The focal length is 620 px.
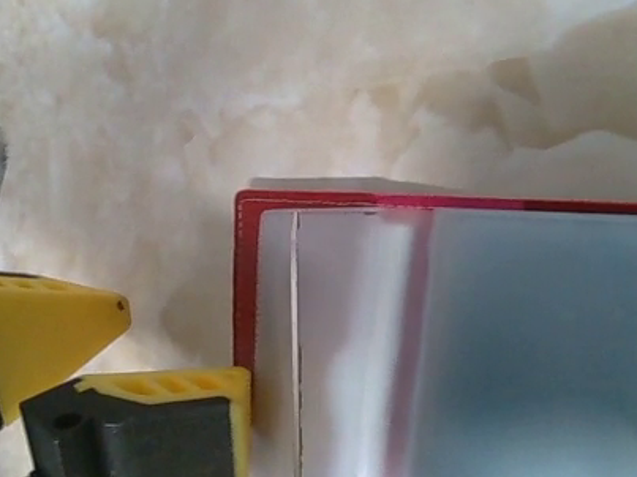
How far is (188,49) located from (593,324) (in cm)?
17.8

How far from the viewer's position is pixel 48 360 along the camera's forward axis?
0.227m

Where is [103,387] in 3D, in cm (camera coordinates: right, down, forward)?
(-5.4, 3.7, 15.1)

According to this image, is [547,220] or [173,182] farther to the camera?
[173,182]

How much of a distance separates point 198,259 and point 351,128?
0.275 ft

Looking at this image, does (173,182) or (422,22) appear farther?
(173,182)

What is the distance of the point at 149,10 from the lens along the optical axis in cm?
26.1

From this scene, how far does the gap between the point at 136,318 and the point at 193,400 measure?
4.46 inches

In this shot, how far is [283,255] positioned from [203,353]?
6.6 cm

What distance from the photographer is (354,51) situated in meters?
0.180

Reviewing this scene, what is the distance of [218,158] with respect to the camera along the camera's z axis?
0.223m

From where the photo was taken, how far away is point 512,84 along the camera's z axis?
14.6cm

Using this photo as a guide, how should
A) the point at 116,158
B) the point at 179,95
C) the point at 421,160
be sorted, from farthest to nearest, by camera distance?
the point at 116,158 > the point at 179,95 > the point at 421,160

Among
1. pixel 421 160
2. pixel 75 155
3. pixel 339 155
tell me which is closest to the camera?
pixel 421 160

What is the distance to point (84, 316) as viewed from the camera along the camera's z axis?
234 mm

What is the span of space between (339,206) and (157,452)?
8.1 centimetres

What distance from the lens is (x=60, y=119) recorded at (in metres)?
0.322

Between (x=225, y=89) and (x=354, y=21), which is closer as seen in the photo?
(x=354, y=21)

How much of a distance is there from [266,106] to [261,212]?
0.122 feet

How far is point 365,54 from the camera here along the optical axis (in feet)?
0.582

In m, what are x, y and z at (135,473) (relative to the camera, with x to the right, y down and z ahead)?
(-0.043, 0.055, 0.140)

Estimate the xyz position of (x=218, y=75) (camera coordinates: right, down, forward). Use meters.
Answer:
(-0.036, -0.058, 0.226)

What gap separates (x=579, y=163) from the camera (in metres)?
0.134
